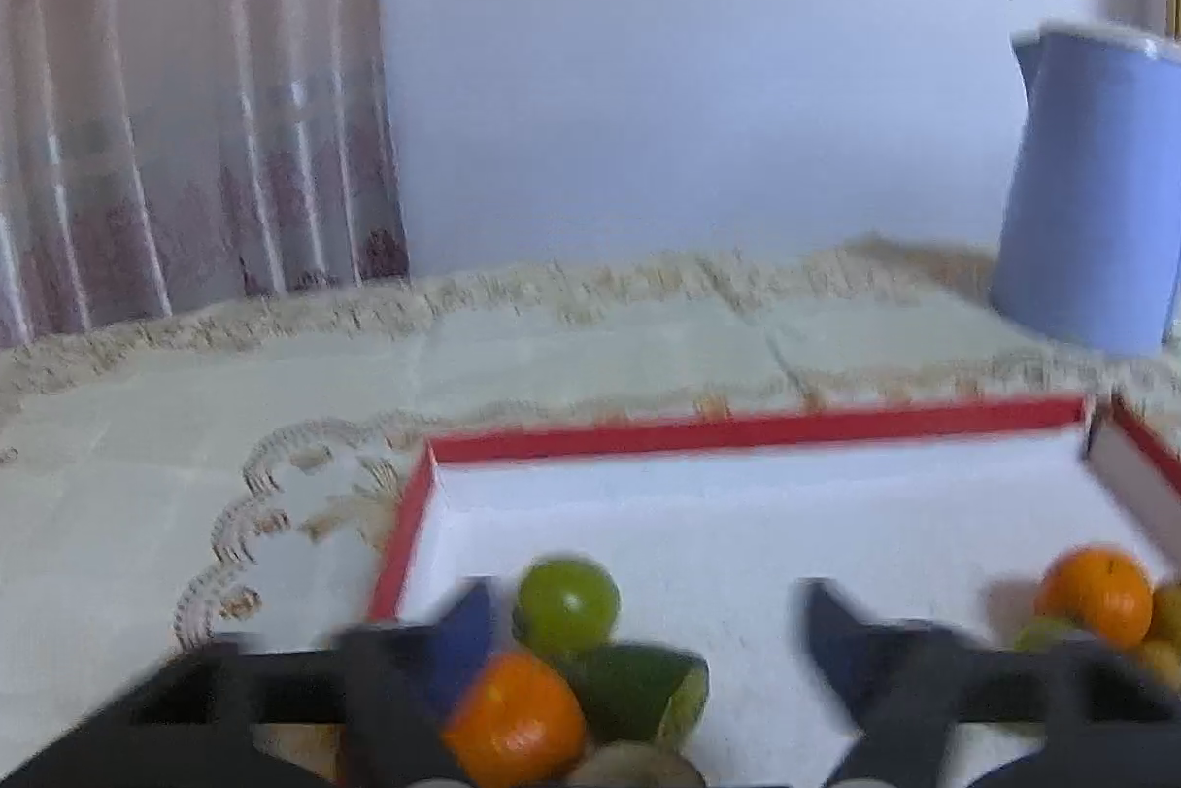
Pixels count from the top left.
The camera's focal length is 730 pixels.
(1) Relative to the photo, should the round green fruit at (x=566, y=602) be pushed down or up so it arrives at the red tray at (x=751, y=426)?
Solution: Up.
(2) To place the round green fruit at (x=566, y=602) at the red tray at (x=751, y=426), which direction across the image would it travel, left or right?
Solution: Right.
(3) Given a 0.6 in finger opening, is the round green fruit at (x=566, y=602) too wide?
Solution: Yes.
